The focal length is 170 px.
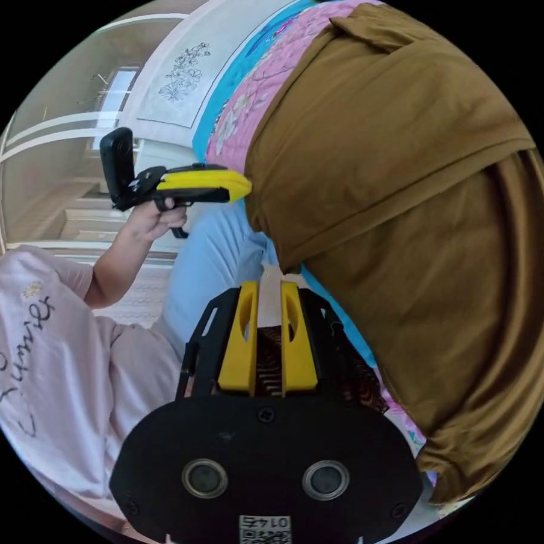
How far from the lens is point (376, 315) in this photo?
0.105m

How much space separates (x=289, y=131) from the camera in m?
0.150

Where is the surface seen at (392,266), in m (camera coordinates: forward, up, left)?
(0.089, 0.004, -0.074)

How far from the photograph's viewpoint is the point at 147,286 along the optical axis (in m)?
1.068

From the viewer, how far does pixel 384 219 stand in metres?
0.090

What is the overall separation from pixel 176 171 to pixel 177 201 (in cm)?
4.2

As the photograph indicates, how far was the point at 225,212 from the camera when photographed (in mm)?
325

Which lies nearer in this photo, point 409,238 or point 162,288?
point 409,238

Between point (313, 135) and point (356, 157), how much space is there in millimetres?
55

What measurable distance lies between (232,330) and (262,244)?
273 millimetres

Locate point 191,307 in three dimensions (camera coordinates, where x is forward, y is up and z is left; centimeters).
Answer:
(26.0, -5.8, 13.5)

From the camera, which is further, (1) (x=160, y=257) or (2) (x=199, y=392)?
(1) (x=160, y=257)

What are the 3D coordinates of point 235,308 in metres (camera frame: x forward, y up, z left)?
(0.093, -0.020, 0.021)

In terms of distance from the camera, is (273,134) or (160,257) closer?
(273,134)

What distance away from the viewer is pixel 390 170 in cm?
8.0

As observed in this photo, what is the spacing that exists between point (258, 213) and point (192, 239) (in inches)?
6.86

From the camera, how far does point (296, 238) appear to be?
0.166 metres

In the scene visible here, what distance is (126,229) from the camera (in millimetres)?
207

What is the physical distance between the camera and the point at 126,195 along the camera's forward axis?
161mm

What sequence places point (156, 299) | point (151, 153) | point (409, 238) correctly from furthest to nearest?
1. point (156, 299)
2. point (151, 153)
3. point (409, 238)

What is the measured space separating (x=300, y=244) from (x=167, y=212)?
0.624 feet

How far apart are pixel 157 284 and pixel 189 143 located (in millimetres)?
1007

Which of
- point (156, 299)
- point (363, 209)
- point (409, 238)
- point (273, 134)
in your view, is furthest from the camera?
point (156, 299)
